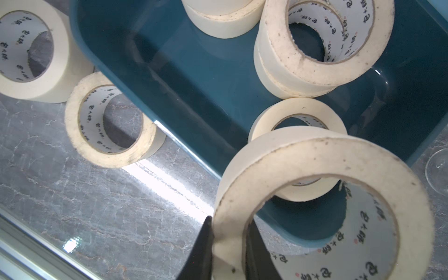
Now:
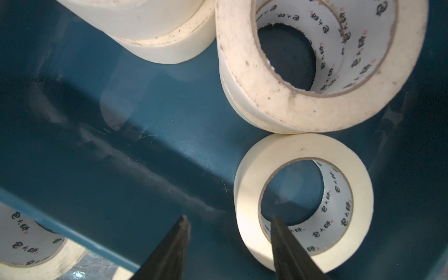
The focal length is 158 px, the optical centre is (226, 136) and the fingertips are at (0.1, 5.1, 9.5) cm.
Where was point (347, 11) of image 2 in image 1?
[347, 19]
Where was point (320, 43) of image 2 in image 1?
[329, 42]
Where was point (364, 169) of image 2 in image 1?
[345, 129]
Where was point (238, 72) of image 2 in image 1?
[273, 38]
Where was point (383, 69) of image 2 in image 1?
[360, 53]
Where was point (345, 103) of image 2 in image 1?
[334, 70]
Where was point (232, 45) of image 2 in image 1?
[272, 23]
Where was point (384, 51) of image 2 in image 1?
[363, 43]
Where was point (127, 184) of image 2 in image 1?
[179, 112]
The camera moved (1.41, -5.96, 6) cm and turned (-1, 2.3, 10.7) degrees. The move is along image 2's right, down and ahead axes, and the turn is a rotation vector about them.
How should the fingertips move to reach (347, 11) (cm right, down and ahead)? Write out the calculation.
In image 1: (347, 19)
Lens distortion: small, but non-square pixels can throw off triangulation
Depth ≈ 10.8 cm
Right of the camera ≈ 8.3 cm
Down from the camera ≈ -8.0 cm
Offset = (right, down, depth) − fingertips = (8.3, -8.0, 10.8) − (0.1, 5.1, 9.5) = (8.2, -13.1, 1.3) cm
Between the fingers? no
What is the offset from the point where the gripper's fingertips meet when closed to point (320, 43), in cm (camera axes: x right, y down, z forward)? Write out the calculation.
In image 1: (329, 42)
Lens distortion: small
Without the rotation = (329, 42) rotated by (1, -2.3, -10.7) degrees = (302, 24)
Parallax in y = 24 − 43 = -19 px
Pixels from centre = 24 − 136 = -112 px
Depth = (focal length × move down − pixels from centre × move ahead) ÷ parallax = (158 × (-5.96) − (-112) × 6) ÷ (-19) = (-941.68 − (-672)) ÷ (-19) = -269.68 ÷ (-19) = 14.2 cm
Right of the camera ≈ 8.5 cm
Down from the camera ≈ -7.7 cm
Offset = (right, down, depth) − fingertips = (8.5, -7.7, 14.2) − (0.1, 5.1, 9.5) = (8.4, -12.8, 4.7) cm
Between the fingers? no
